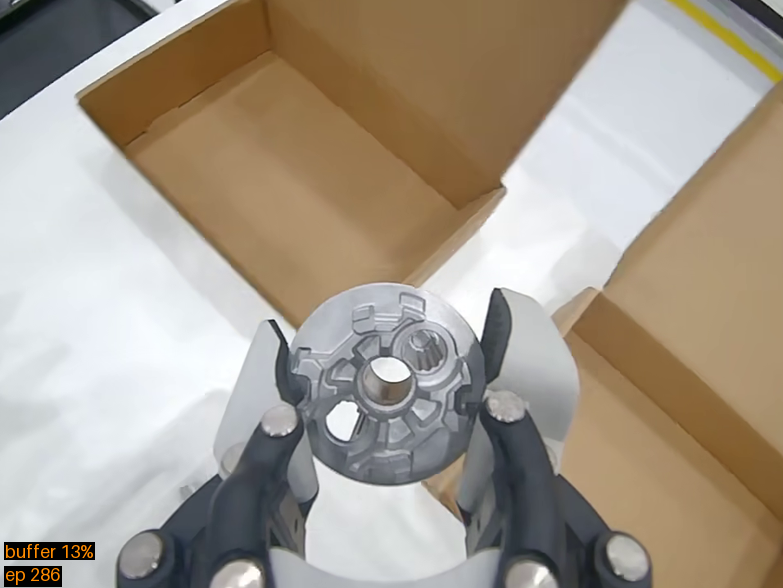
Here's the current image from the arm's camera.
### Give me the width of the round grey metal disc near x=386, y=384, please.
around 4.9 cm

